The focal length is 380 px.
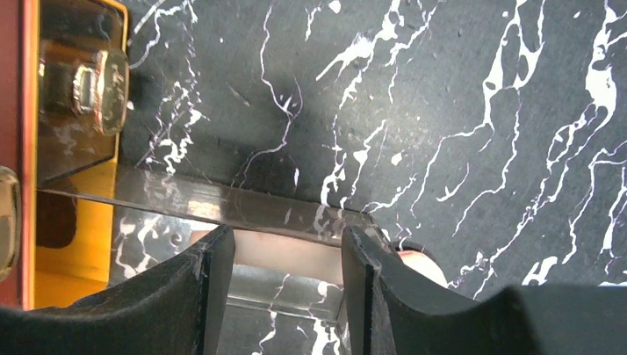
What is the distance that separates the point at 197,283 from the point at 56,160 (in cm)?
10.8

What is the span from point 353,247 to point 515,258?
0.173 meters

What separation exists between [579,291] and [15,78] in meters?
0.167

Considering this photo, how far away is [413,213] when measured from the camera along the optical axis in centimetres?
23.3

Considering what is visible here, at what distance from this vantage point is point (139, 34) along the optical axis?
8.06 inches

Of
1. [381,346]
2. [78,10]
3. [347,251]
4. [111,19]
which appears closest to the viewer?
[381,346]

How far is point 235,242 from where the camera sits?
16.4cm

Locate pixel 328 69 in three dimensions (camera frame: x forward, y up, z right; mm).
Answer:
(212, 59, 8)

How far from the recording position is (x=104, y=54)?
0.532ft

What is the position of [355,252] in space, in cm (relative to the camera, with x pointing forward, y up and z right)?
(11.1, -2.2, 1.2)

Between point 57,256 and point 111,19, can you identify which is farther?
point 57,256

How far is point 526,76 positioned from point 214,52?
17.4 centimetres

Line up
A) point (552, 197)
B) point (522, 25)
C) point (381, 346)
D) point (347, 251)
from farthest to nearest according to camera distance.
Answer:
point (552, 197) > point (522, 25) > point (347, 251) > point (381, 346)

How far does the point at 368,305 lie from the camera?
0.290ft

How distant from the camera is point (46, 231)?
0.221 m

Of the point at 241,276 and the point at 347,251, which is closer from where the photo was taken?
the point at 347,251

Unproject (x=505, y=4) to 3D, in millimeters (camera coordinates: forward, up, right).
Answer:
(207, 93, 103)

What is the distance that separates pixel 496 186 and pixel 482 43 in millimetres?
83

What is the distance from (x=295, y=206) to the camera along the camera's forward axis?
216 mm

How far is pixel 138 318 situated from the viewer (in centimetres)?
6.3

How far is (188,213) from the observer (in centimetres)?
16.5

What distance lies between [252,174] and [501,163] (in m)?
0.148

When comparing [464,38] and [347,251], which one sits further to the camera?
[464,38]
